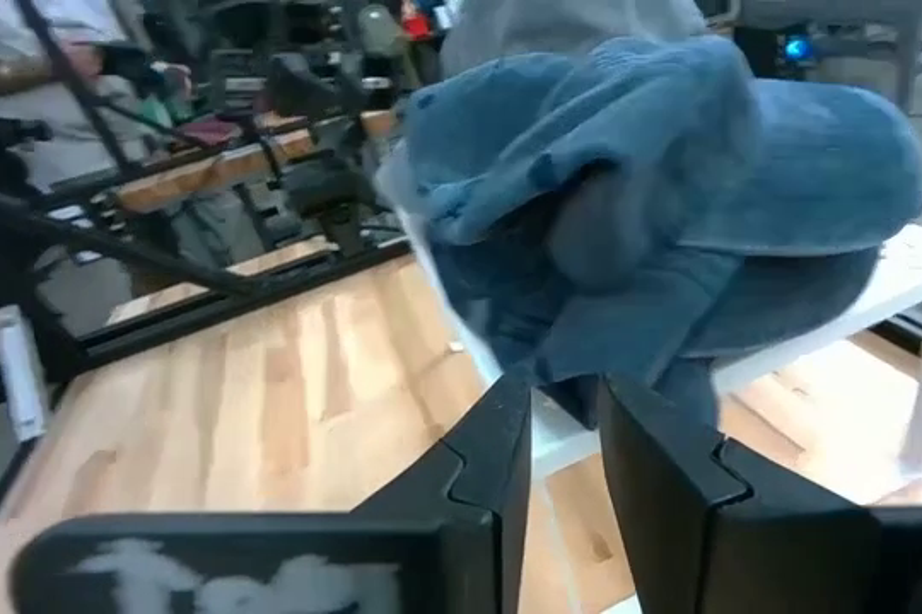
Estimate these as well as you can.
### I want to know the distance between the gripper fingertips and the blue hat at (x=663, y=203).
7.8 centimeters

